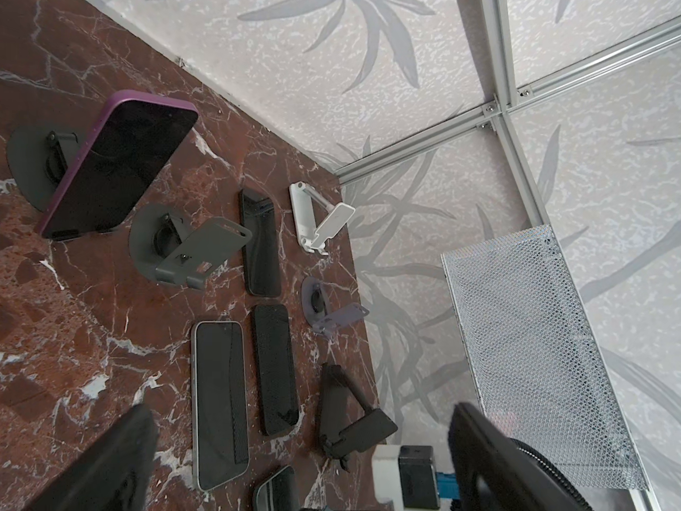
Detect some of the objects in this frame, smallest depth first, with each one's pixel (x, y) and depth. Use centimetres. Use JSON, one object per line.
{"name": "purple smartphone", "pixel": [135, 134], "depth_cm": 24.4}
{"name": "black phone stand", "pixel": [39, 157], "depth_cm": 29.8}
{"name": "black smartphone", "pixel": [221, 452], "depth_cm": 36.0}
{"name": "black phone stand", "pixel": [164, 248], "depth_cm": 37.3}
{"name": "black smartphone", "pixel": [280, 408], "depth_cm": 45.2}
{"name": "black smartphone", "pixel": [262, 275], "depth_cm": 49.9}
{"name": "black phone stand", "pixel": [338, 439], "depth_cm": 50.2}
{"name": "black phone stand", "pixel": [324, 321], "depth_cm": 56.7}
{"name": "perforated metal panel", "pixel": [540, 372], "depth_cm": 58.2}
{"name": "white phone stand", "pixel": [312, 238], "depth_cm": 61.8}

